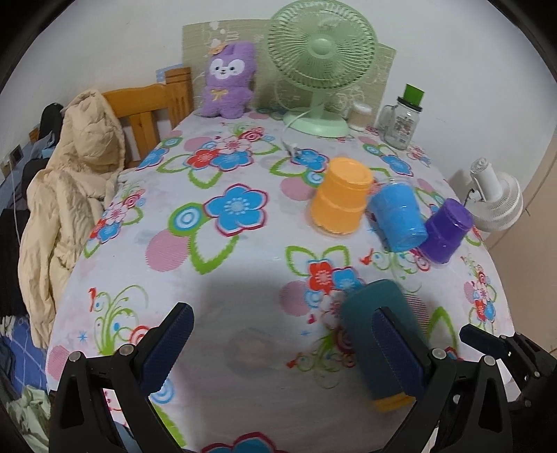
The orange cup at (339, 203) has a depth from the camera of 9 inches.
